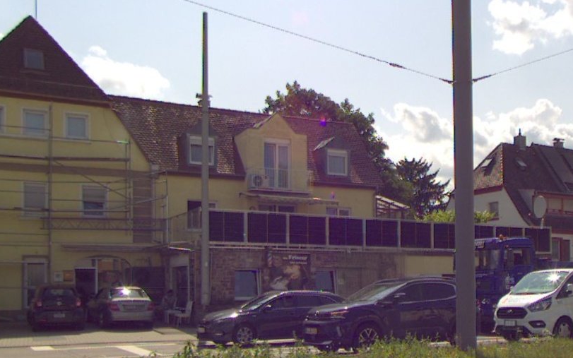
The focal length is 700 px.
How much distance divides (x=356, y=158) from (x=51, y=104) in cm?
1497

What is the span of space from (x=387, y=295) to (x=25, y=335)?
11420mm

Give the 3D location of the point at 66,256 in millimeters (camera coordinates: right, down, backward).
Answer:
(-9034, 3122, -29423)

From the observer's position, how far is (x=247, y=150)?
32.8 metres

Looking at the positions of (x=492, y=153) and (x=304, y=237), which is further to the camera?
(x=492, y=153)

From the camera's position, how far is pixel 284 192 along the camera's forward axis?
3064 centimetres

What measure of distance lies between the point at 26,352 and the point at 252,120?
69.7 ft

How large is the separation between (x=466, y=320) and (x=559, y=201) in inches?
1316

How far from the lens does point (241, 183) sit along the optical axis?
32.8 metres

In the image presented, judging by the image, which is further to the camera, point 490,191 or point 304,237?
point 490,191

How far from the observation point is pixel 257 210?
1082 inches

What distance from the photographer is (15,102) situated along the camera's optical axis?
29.5 meters

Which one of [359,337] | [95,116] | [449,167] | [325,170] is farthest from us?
[325,170]

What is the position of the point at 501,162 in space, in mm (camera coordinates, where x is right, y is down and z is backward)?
(14269, -1097, -45496)

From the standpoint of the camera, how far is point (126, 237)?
100.0ft

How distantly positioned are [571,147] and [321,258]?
30.2 m

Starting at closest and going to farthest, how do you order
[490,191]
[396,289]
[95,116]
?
[396,289] < [95,116] < [490,191]

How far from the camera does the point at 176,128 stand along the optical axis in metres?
33.6

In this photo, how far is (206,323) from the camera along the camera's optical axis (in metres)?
18.3

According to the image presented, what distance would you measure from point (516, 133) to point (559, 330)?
110 feet

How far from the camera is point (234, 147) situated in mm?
33859

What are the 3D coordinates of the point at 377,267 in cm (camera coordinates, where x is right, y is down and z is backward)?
(395, 363, -2956)

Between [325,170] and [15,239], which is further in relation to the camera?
[325,170]
